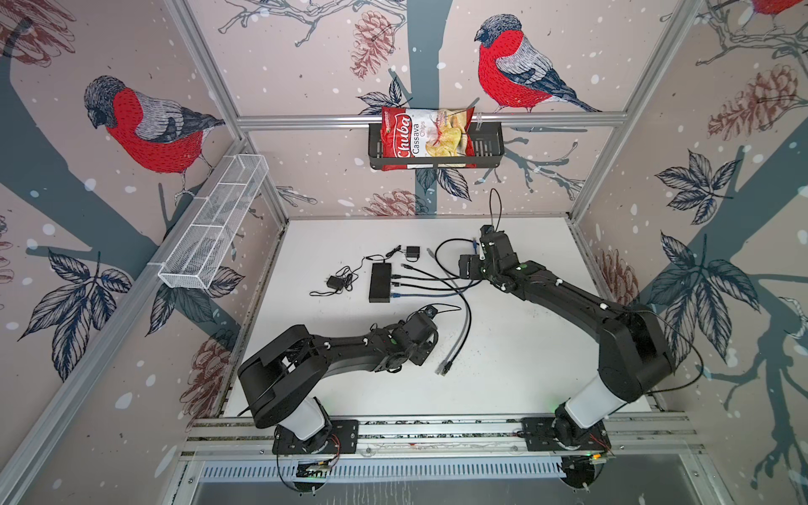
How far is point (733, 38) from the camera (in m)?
0.647
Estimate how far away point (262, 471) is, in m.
0.702
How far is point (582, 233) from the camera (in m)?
1.252
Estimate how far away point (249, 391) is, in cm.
44.4
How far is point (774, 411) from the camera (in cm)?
58.3
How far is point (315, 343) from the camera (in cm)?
48.7
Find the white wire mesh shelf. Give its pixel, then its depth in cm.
(214, 220), 80.8 cm
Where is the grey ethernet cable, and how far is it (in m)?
(439, 365), 0.857 m
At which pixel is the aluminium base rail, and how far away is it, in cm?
(637, 439), 74.3 cm
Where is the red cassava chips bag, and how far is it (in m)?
(404, 132), 0.907 m
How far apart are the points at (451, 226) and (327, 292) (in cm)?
56.8
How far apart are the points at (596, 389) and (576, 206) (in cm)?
87.2
